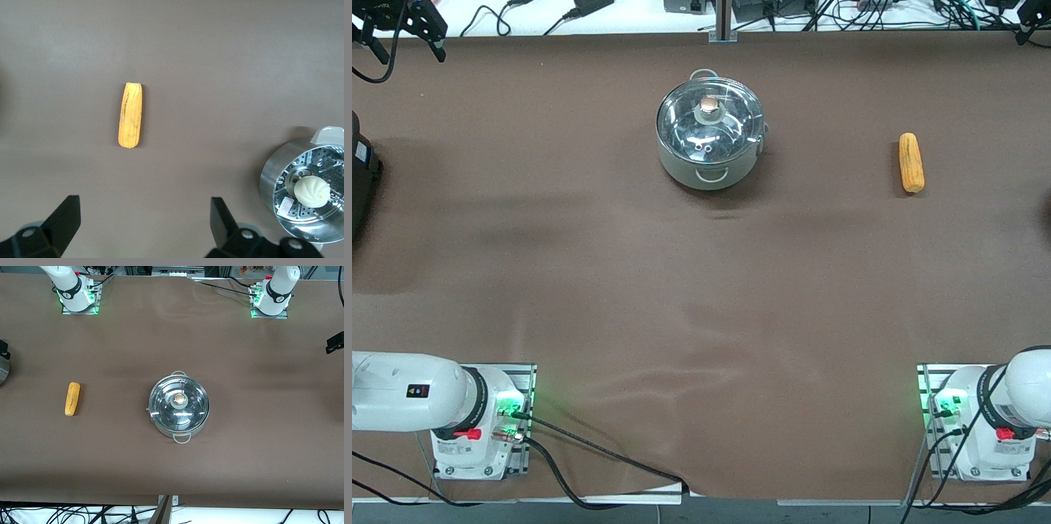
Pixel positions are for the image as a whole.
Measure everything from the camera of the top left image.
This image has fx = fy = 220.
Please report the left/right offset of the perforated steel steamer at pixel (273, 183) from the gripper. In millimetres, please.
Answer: 269 mm right
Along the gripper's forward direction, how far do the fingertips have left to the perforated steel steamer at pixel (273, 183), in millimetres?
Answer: around 327 mm
